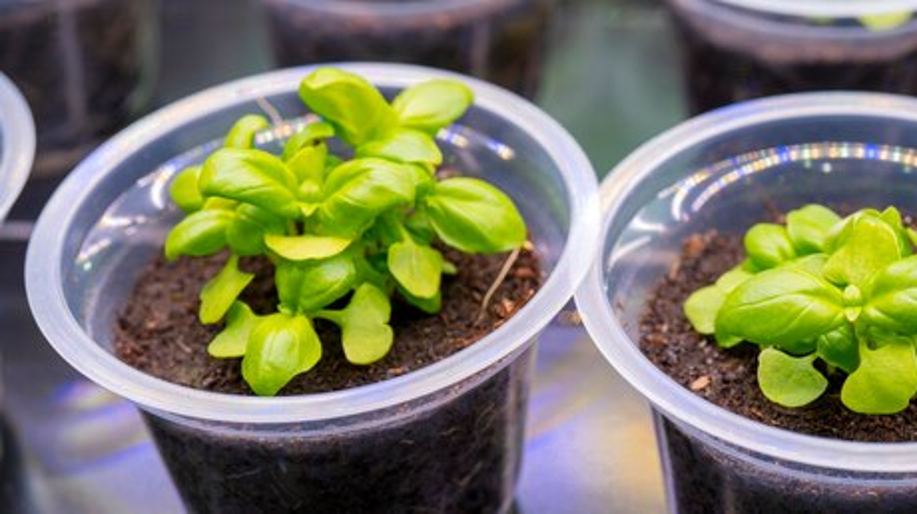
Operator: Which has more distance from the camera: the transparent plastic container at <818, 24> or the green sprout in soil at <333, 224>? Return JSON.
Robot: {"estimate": "transparent plastic container"}
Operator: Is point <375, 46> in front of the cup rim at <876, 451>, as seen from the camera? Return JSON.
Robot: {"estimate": false}
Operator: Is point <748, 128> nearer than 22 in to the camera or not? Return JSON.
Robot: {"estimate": true}
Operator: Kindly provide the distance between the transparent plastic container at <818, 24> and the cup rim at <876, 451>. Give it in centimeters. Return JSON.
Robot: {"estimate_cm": 13.2}
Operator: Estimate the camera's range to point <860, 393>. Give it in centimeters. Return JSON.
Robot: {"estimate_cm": 37.8}
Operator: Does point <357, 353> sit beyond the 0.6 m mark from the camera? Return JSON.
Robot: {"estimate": false}
